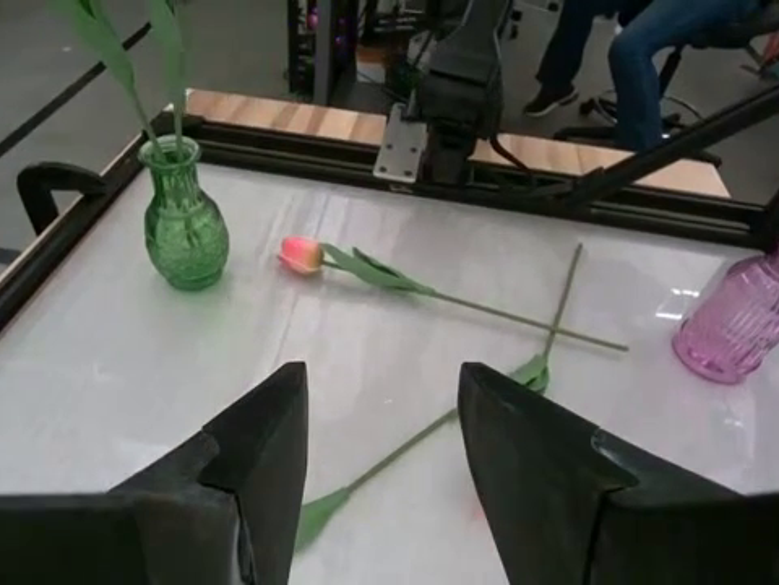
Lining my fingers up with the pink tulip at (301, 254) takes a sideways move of 0.046 metres left.
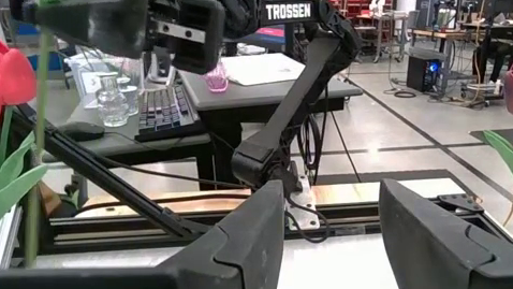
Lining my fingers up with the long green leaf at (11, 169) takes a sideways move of 0.230 metres left.
